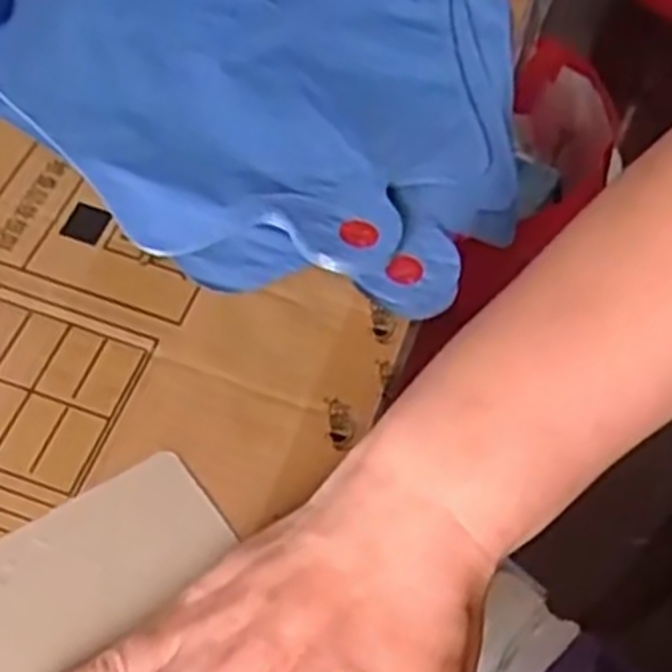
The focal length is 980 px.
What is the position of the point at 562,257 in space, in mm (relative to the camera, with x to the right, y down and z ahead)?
(68, -22, 301)

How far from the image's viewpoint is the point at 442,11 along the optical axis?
50.5 centimetres

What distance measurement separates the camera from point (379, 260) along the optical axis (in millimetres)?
393

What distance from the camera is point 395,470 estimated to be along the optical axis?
281mm

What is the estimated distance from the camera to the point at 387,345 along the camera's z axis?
14.88 inches

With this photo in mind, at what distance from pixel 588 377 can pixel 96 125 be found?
243 millimetres

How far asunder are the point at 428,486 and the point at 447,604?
0.110 ft

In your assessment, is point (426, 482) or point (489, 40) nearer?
point (426, 482)

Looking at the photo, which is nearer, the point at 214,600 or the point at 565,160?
the point at 214,600

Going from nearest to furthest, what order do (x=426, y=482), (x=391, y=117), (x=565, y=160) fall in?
1. (x=426, y=482)
2. (x=391, y=117)
3. (x=565, y=160)

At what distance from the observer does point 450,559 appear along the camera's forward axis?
27.2 cm

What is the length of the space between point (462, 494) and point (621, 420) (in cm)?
5.2

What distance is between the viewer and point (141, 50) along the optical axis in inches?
18.00

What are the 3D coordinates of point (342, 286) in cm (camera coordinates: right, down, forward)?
(0.2, -1.8, 38.9)

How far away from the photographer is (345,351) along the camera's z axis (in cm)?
37.3

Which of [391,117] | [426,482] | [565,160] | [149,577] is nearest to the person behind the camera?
[426,482]

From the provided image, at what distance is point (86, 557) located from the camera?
30.7cm

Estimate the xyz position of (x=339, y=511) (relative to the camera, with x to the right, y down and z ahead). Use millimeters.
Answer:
(1, 52, 283)

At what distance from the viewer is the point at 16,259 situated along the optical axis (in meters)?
0.377

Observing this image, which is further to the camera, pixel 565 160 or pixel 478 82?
pixel 565 160

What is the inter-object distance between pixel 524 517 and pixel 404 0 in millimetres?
313

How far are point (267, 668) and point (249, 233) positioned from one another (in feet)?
0.621
